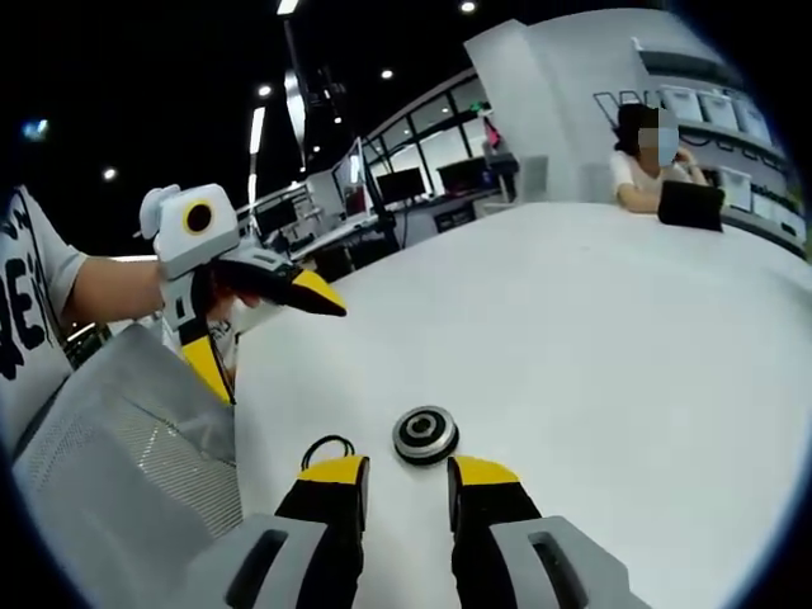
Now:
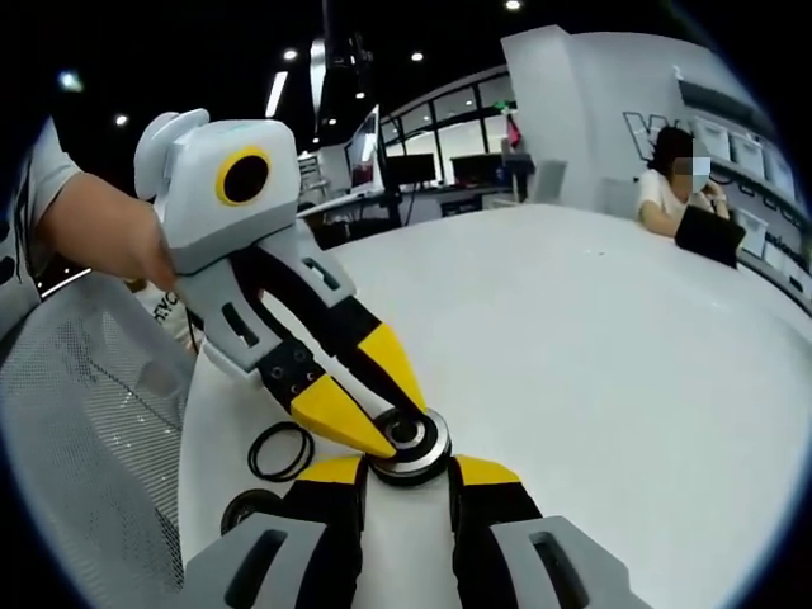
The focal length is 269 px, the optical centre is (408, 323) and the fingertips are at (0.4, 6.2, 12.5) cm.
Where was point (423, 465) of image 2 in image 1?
[438, 449]
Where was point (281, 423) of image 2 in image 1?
[328, 436]
